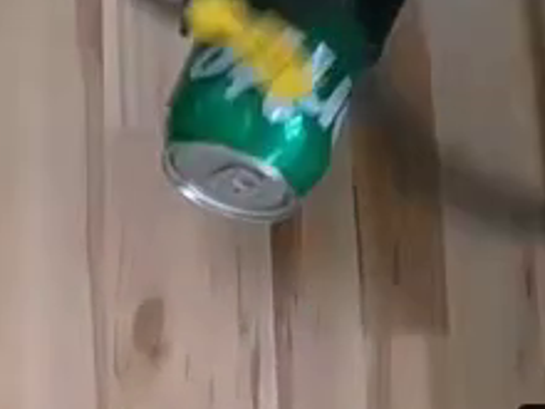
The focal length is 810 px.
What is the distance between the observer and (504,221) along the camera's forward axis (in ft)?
1.407

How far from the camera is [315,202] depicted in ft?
1.419

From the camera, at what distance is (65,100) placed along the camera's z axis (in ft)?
1.471

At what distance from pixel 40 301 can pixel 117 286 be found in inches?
1.69

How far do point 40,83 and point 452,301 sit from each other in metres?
0.253

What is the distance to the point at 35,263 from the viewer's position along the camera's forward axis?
0.425 m

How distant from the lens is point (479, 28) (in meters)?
0.455

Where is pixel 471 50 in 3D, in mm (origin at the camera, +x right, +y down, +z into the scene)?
(103, -79, 452)

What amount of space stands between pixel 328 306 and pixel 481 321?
0.076m

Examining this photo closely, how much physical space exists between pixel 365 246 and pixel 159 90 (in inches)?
5.54

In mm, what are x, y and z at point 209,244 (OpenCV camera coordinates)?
(-35, 21, 427)

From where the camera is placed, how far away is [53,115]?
1.463 ft

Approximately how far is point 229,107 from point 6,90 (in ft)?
0.718

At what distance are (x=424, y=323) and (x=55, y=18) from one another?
10.41 inches

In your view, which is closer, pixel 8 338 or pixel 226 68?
pixel 226 68

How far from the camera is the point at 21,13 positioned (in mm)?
461

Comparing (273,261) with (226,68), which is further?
(273,261)

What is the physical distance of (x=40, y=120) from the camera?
44.5cm

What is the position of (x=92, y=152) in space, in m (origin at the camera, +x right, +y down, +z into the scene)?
(-0.100, -0.028, 0.440)

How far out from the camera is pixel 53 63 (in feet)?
1.489
